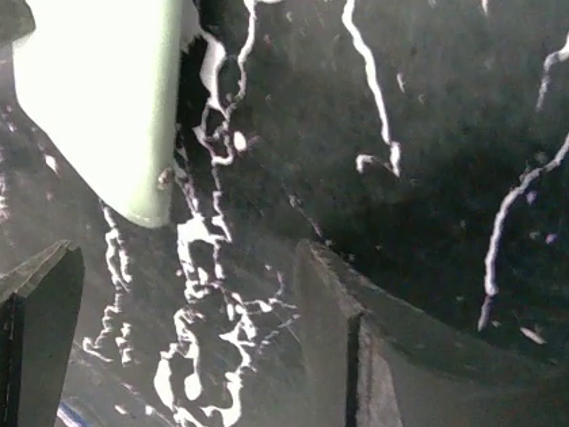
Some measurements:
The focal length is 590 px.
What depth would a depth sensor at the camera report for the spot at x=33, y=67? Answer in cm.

~17.1 cm

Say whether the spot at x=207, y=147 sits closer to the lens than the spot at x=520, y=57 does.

nope

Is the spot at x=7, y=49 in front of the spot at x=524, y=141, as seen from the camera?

nope

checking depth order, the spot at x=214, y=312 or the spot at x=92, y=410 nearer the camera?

the spot at x=214, y=312

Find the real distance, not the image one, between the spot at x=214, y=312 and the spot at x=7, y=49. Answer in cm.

~11.9 cm

